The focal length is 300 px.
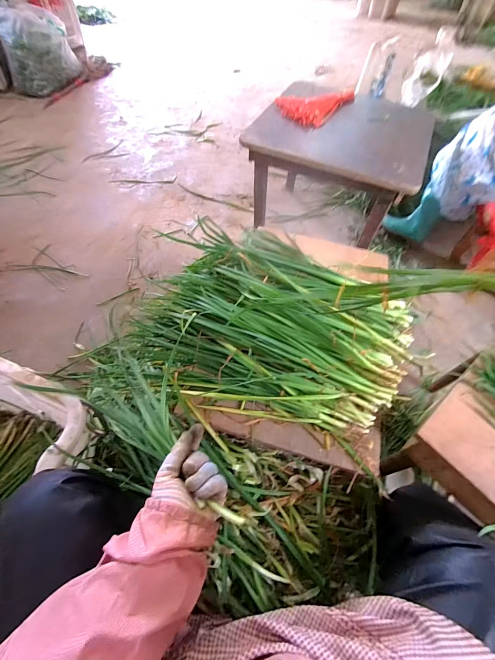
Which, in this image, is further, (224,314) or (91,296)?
(91,296)

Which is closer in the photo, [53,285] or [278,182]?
[53,285]

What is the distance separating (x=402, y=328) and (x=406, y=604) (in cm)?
40.2

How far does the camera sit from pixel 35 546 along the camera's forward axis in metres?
0.337

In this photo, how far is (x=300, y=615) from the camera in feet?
1.298

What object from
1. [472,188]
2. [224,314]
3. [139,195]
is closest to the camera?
[224,314]

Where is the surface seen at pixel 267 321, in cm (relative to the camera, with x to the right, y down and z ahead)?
(3.5, -1.6, 53.8)

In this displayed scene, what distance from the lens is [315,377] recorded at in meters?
0.500

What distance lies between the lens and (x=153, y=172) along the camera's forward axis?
160.3cm

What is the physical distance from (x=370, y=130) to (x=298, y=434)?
1043mm

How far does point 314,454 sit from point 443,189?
1.172 m

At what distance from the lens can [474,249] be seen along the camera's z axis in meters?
1.152

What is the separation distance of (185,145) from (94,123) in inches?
25.77

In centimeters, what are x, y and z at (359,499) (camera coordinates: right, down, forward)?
(22.0, 33.1, 58.7)

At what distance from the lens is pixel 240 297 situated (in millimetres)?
582

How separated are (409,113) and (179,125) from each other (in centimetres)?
141.7

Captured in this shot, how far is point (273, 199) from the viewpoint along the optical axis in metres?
1.502

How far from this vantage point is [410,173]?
881 millimetres

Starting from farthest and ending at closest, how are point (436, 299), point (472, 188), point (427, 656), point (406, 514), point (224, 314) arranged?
point (436, 299), point (472, 188), point (406, 514), point (224, 314), point (427, 656)

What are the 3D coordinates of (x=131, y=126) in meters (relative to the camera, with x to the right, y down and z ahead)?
(-0.746, -1.308, 1.928)

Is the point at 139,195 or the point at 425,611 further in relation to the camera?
the point at 139,195

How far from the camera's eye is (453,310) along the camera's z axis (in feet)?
3.756

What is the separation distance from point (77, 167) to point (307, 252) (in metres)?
1.509
